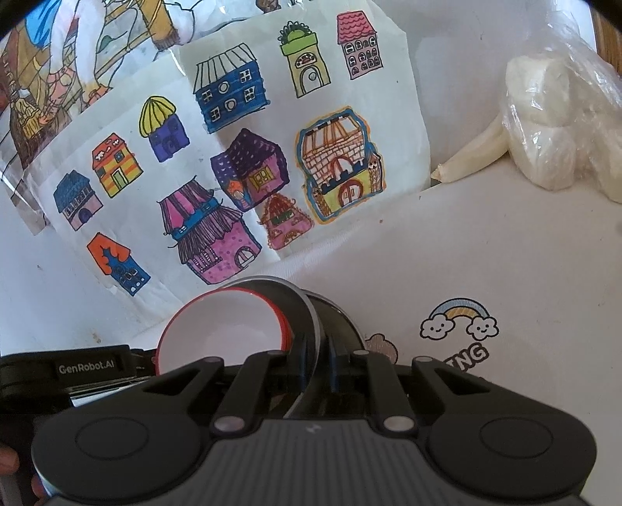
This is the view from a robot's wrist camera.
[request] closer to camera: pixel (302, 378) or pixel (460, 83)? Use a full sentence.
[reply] Of pixel (460, 83) and pixel (302, 378), the one nearer the lens is pixel (302, 378).
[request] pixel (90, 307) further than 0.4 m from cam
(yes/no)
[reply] No
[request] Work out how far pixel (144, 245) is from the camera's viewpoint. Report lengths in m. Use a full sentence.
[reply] Relative to the camera, pixel (144, 245) sits at a depth of 0.238 m.
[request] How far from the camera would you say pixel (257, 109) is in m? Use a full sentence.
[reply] In this image, the depth of pixel (257, 109) is roughly 0.204 m.
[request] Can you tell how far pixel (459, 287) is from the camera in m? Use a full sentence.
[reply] Pixel (459, 287) has a depth from the camera of 0.200 m.
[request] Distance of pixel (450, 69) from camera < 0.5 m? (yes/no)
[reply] Yes
